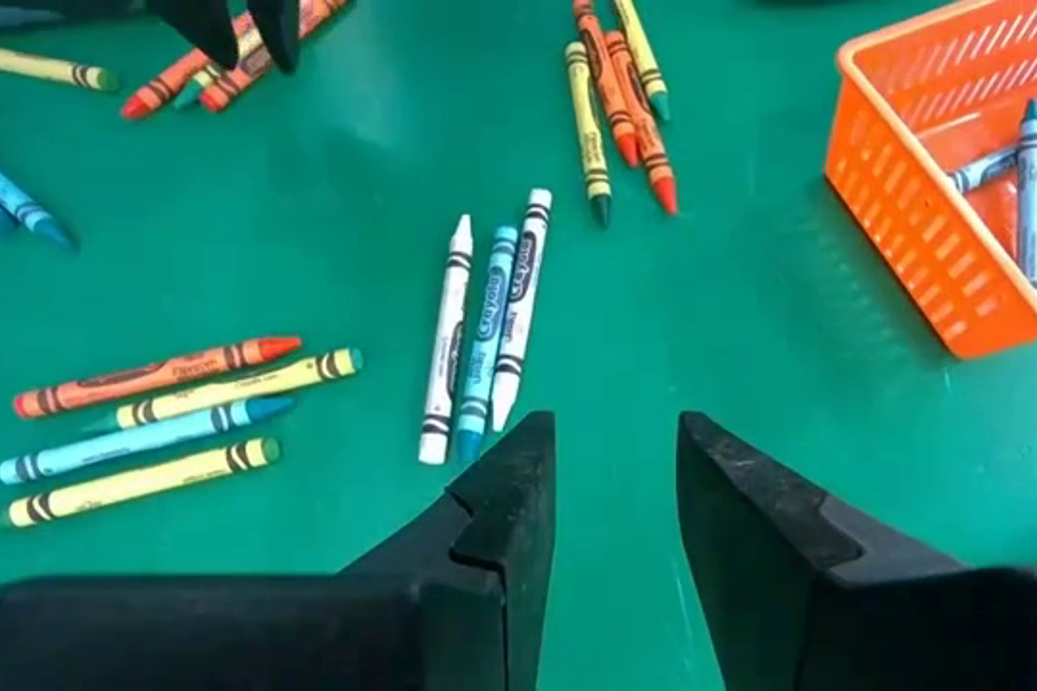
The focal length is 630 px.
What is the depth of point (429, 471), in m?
0.203
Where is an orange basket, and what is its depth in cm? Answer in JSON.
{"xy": [945, 73], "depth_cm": 22.8}
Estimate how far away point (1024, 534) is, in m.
0.197
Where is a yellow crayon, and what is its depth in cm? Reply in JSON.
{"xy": [250, 453], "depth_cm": 19.8}
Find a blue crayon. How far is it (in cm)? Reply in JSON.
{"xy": [233, 415], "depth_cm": 20.3}
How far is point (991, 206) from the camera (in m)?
0.240
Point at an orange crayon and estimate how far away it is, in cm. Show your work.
Location: (75, 394)
Edge pixels: (14, 408), (300, 342)
Size in pixels = sqrt((300 - 14)^2 + (408 - 342)^2) = 294 px
Actual size: about 9.3 cm
Depth = focal length * actual size / size in pixels = 630 * 9.3 / 294 = 19.9 cm
